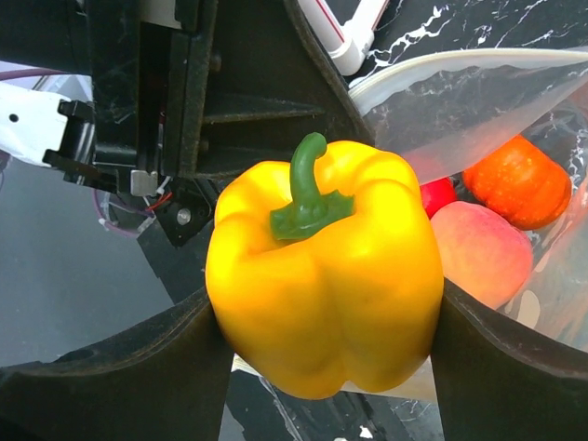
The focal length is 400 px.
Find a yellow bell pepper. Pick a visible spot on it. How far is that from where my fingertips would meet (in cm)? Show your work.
Where the fingertips would meet: at (317, 275), depth: about 14.9 cm
Yellow bell pepper: at (325, 281), depth: about 10.0 cm
Ahead = object depth - fingertip depth = 10.0 - 14.9 = -4.9 cm
Right of the fingertips: about 0.5 cm
Down from the fingertips: about -0.4 cm
Distance = sqrt(ahead^2 + right^2 + down^2) = sqrt((-4.9)^2 + 0.5^2 + (-0.4)^2) = 4.9 cm
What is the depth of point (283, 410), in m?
0.40
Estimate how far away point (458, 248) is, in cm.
26.2
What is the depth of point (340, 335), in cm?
11.1
